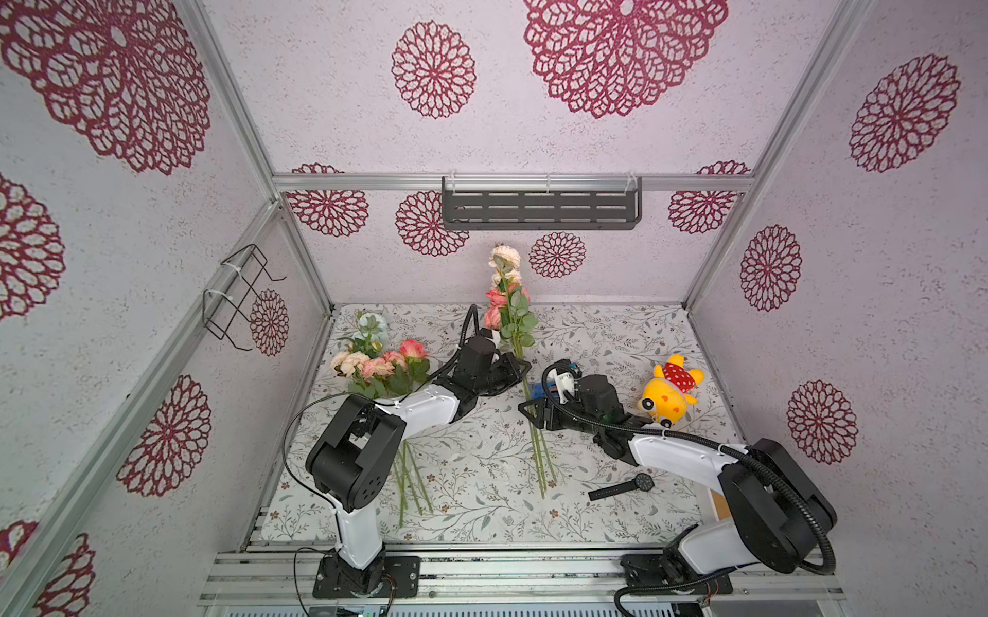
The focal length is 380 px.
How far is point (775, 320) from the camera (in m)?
0.92
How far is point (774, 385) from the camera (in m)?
0.92
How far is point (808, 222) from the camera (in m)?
0.82
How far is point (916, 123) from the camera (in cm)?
61.3
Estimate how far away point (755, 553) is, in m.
0.47
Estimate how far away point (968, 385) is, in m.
0.55
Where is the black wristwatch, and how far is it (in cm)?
(644, 482), 87.3 cm
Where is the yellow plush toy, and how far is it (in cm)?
(666, 397), 93.3 cm
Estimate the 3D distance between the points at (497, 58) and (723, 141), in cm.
55.5
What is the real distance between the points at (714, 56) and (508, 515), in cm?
103.4
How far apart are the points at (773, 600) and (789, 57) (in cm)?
107.3
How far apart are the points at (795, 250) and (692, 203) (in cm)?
27.2
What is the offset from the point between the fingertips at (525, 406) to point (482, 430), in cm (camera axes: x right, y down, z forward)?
-9.9, 7.7, 9.5
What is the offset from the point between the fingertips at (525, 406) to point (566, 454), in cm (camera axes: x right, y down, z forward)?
10.5, 12.4, 5.2
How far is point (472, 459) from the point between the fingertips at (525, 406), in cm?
18.9
